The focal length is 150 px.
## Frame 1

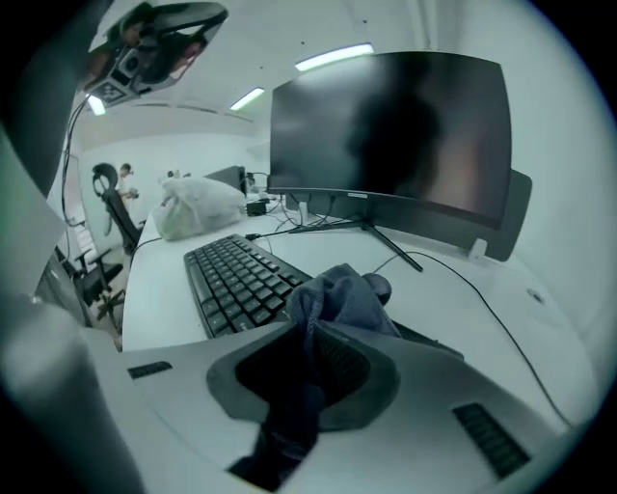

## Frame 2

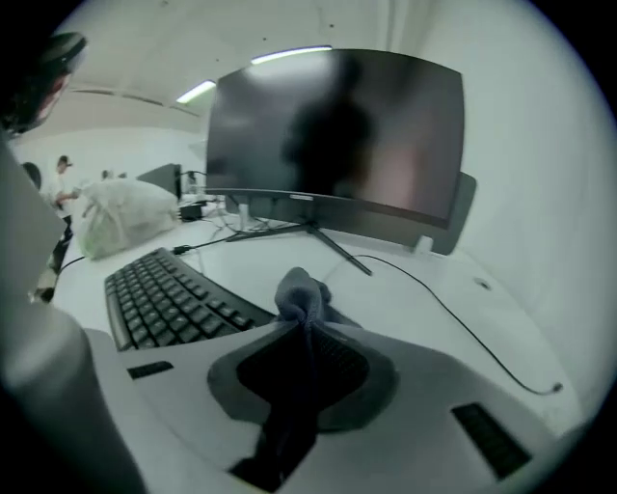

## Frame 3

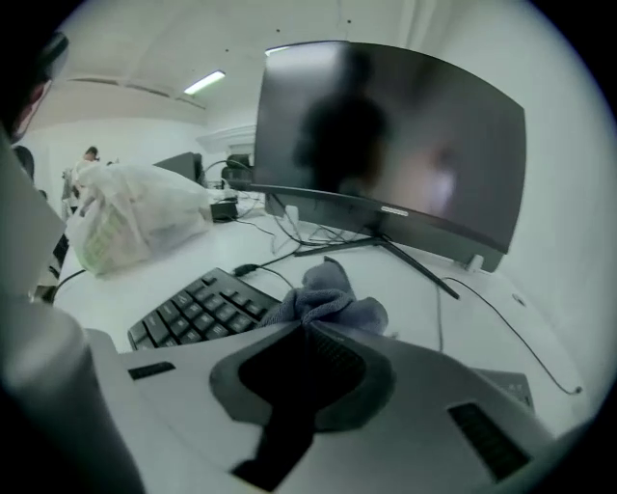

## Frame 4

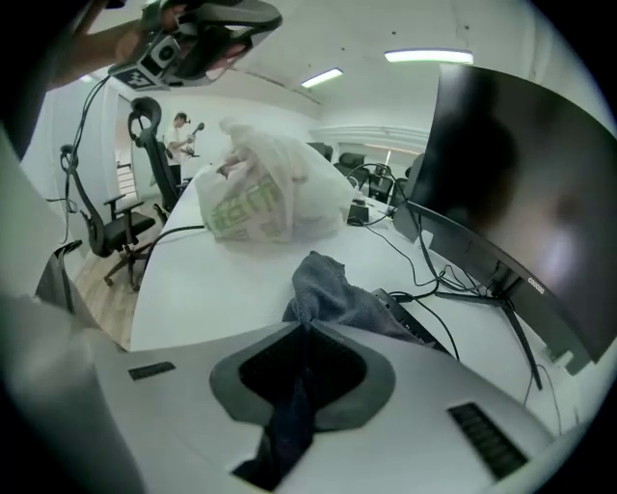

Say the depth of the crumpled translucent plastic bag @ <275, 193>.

About 201 mm from the camera.

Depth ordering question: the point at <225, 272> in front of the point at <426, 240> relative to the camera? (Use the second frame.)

Yes.

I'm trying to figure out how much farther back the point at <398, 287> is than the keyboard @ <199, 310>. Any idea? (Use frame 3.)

107 mm.

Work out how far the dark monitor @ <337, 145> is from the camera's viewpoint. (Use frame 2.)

237 mm, roughly.

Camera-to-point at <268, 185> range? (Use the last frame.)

Close to 194 mm.

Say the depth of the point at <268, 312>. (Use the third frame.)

It's about 127 mm away.

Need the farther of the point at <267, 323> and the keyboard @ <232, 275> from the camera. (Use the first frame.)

the keyboard @ <232, 275>

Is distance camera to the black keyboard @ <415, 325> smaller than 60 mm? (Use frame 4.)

No.

